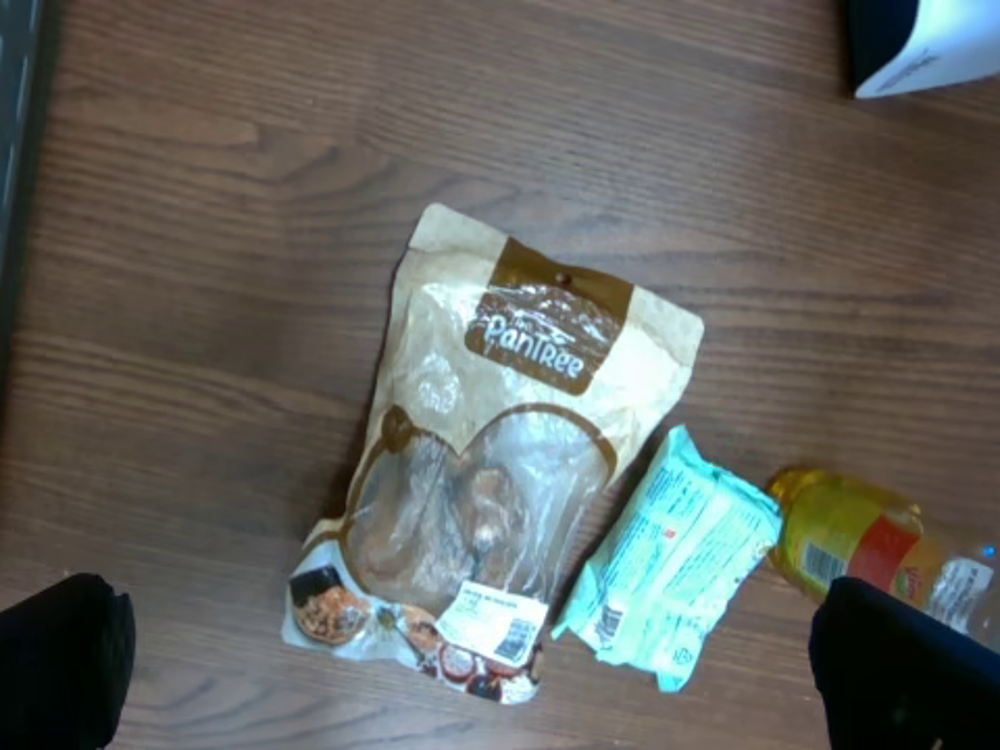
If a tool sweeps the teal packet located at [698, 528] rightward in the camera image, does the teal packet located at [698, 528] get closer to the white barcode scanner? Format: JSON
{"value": "yes"}
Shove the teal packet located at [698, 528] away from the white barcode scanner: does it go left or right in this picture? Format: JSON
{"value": "left"}
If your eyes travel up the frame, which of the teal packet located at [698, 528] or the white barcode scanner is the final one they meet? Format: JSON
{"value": "the white barcode scanner"}
